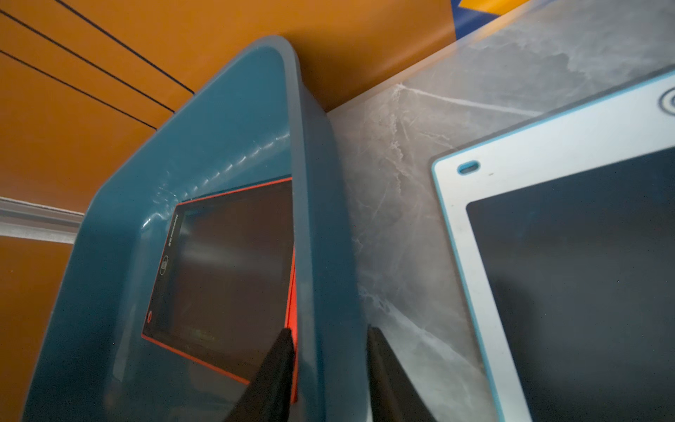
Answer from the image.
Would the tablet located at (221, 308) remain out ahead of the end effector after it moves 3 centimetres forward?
yes
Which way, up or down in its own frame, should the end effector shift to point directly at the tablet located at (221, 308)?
down
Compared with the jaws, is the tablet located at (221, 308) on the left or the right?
left
